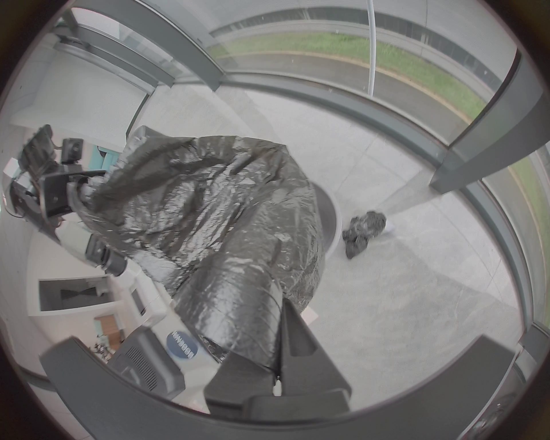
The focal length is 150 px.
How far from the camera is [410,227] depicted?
1.311 ft

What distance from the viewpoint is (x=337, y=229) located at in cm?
28.4
